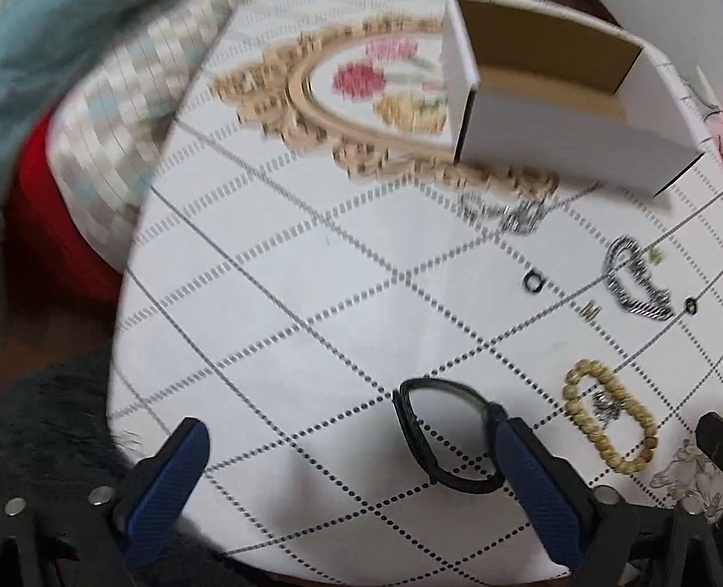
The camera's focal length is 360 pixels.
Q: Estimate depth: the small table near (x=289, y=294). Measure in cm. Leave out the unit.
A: 21.0
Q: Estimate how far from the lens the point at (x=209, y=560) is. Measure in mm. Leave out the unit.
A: 151
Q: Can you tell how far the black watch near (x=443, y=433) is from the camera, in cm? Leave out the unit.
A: 18.3
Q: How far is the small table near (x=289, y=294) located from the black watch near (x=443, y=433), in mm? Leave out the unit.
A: 121
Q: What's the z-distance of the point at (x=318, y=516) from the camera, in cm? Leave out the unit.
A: 17.6
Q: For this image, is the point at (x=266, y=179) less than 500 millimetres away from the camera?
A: Yes
